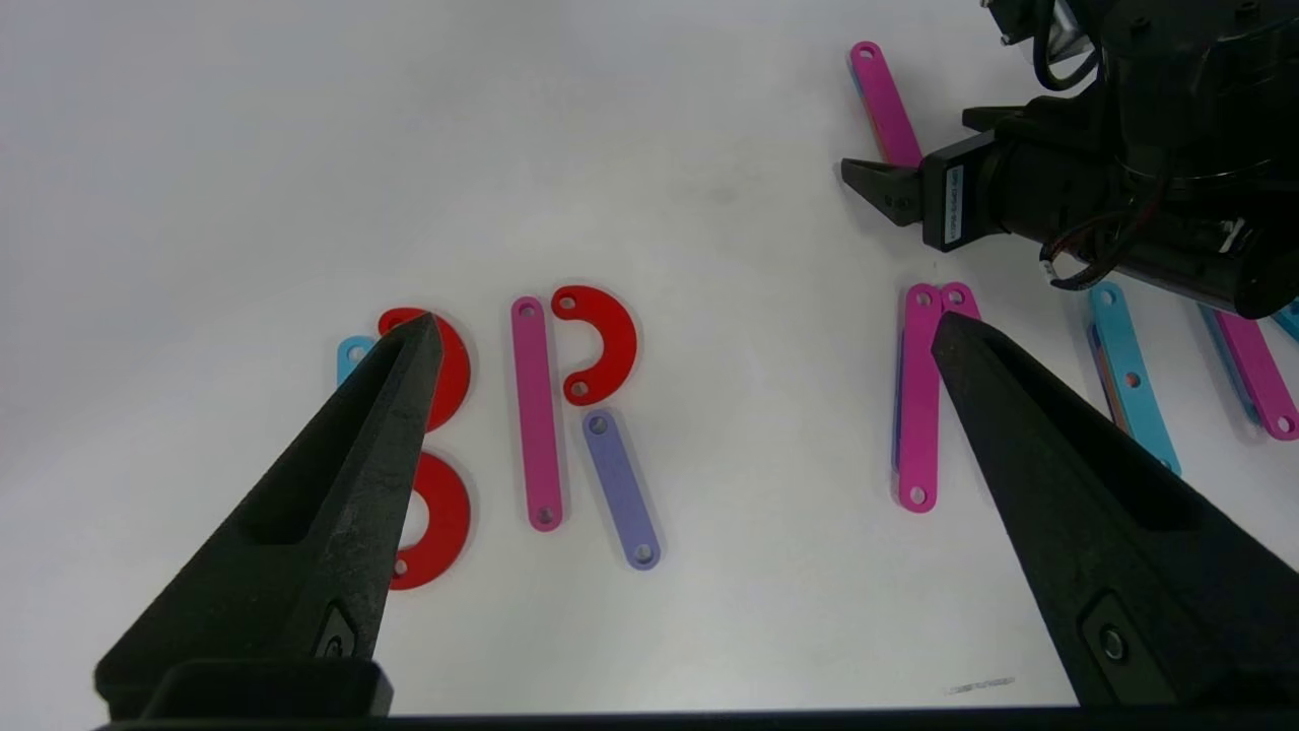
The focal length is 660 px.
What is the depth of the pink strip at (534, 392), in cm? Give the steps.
Actual span ≈ 13.0 cm
Endpoints: (527, 296), (546, 531)
Apparent span = √((546 - 527)² + (531 - 296)²) = 236 px
Distance = focal length × actual span / apparent span = 660 × 13.0 / 236 = 36.4 cm
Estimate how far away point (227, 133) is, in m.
0.401
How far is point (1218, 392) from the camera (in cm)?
38.1
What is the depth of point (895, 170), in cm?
35.6
